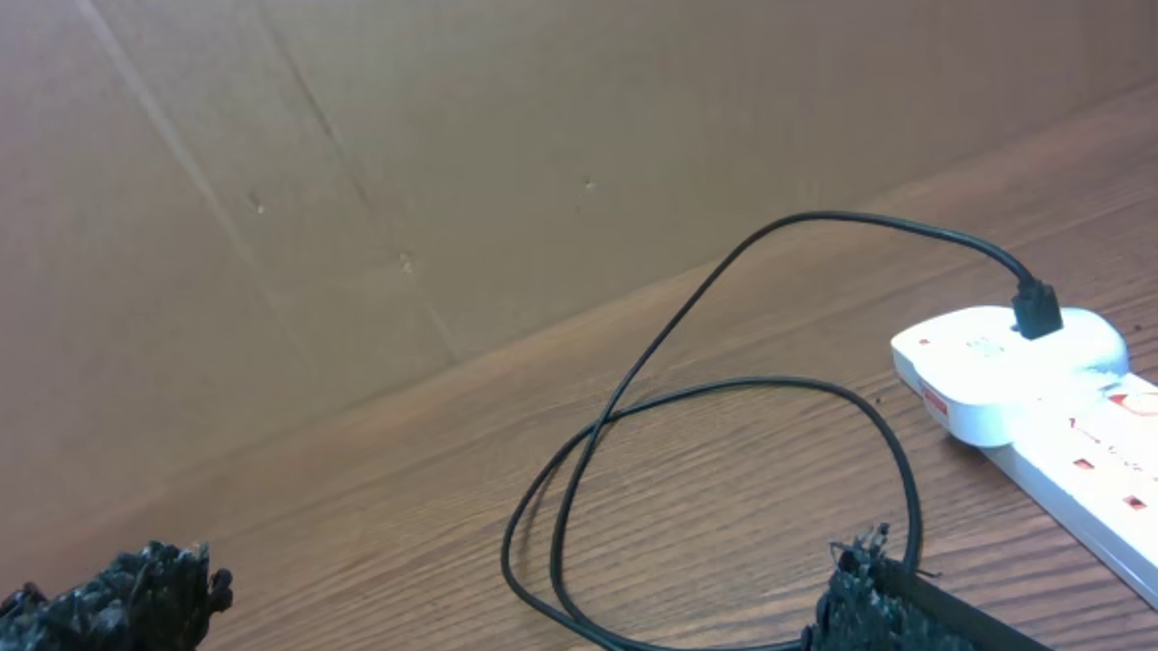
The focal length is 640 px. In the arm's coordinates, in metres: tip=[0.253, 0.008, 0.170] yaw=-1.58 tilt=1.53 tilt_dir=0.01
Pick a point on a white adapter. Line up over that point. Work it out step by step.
White adapter: pixel (1042, 399)
Where the gripper would land: below the image
Error right in the image ≈ 0.166 m
Error up in the image ≈ 0.154 m
Image right, in the arm's axes = (cos(yaw), sin(yaw)) = (cos(-1.58), sin(-1.58)) = (-0.009, -1.000)
Image up, in the arm's axes = (-sin(yaw), cos(yaw)) = (1.000, -0.009)
Move = error right * image right + error up * image up = 0.166 * (-0.009, -1.000) + 0.154 * (1.000, -0.009) = (0.153, -0.167) m
Target = tip + move = (0.253, 0.008) + (0.153, -0.167) = (0.406, -0.159) m
Length of the move = sqrt(0.153^2 + (-0.167)^2) = 0.226 m
Lined up already (within 0.02 m)? 0.226 >= 0.02, so no
